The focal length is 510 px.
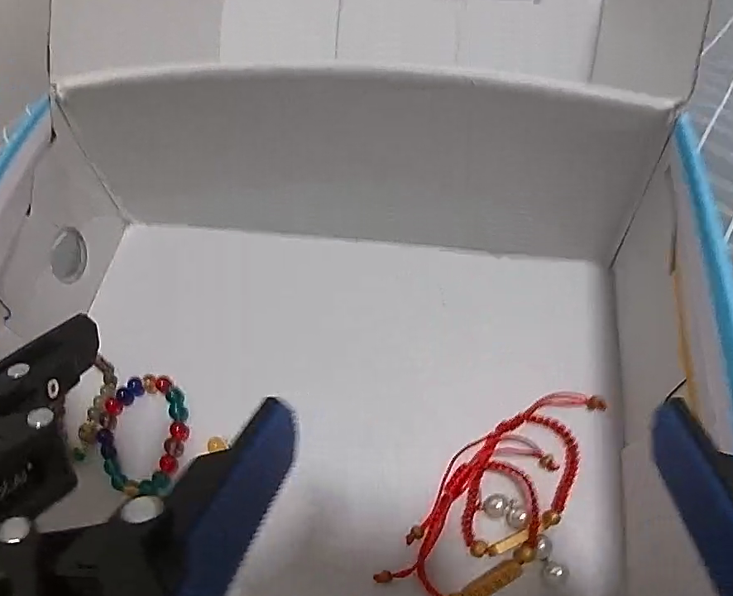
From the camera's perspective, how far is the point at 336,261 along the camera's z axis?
0.302 metres

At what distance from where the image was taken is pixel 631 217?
0.238 m

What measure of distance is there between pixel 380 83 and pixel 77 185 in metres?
0.204

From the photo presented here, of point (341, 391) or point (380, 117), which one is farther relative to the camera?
point (341, 391)

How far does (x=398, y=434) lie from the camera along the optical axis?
0.800ft

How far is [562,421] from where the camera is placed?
23.5 centimetres

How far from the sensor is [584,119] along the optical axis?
0.198 m

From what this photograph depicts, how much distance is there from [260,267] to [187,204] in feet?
0.210

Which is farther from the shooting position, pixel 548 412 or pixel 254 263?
pixel 254 263

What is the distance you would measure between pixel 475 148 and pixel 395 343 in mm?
109

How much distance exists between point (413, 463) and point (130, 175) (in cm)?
23.9

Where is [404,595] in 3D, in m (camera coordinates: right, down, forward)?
(0.010, 0.135, 0.203)

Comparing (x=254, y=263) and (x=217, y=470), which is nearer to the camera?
(x=217, y=470)

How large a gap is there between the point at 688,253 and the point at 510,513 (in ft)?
0.459

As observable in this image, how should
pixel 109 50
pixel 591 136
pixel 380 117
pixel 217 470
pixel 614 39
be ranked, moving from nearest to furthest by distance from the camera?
pixel 217 470 < pixel 591 136 < pixel 380 117 < pixel 109 50 < pixel 614 39

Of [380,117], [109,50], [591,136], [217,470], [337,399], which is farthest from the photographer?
[109,50]

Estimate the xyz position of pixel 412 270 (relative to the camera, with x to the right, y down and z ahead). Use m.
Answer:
(0.026, -0.016, 0.292)

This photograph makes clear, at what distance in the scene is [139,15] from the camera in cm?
30.1

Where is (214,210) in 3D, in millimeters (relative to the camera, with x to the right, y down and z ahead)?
(-97, -53, 308)

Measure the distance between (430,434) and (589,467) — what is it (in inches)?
3.14

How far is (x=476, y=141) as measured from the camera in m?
0.224

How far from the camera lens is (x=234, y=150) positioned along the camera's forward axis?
0.260 meters

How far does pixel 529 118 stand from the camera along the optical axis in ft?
0.677
